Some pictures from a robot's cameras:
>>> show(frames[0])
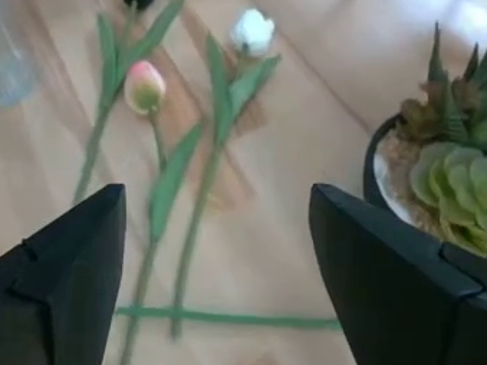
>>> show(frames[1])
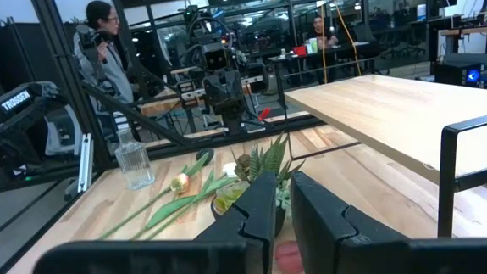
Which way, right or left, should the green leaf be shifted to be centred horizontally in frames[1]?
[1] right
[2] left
1

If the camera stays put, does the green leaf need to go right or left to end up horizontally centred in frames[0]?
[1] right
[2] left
1

